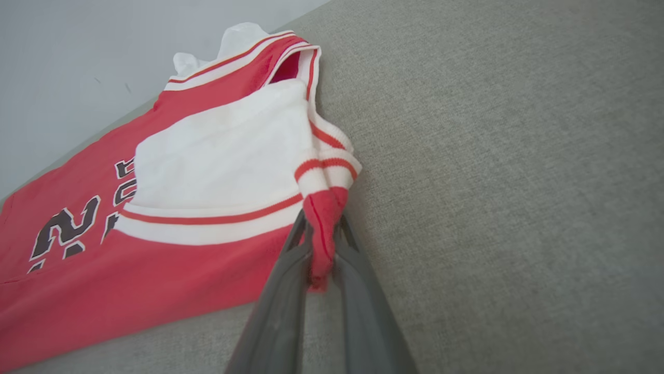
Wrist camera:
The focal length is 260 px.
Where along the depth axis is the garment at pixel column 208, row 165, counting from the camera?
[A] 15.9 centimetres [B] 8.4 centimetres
[A]
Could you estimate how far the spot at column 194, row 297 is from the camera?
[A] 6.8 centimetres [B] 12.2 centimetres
[B]
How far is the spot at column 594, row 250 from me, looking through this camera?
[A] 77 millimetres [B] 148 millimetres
[A]
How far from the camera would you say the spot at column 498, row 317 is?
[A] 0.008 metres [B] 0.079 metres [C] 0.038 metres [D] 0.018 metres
[B]
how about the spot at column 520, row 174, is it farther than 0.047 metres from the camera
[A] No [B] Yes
[B]
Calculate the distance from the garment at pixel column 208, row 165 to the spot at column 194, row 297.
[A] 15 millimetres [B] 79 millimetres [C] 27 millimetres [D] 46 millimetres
[B]
